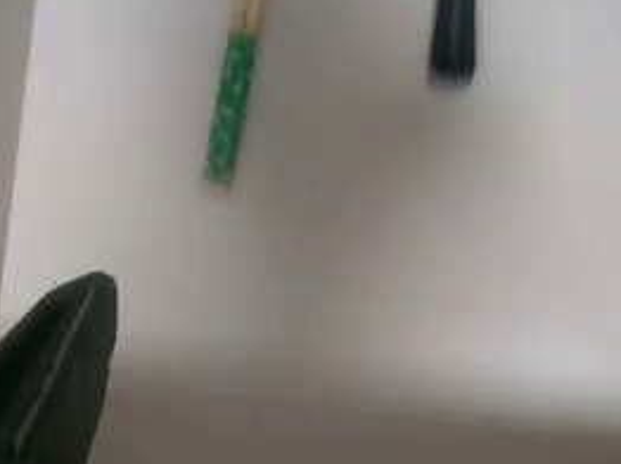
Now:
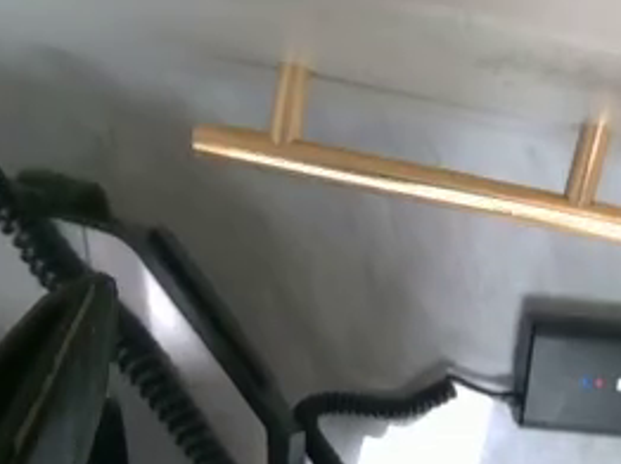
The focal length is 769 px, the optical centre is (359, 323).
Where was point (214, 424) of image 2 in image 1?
out of view
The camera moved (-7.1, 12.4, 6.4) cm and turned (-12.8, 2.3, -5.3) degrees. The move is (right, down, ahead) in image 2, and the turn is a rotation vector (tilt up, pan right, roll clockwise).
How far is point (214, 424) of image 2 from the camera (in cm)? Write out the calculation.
Same point in image 1: out of view, so can't triangulate
Estimated depth ≈ 46.6 cm
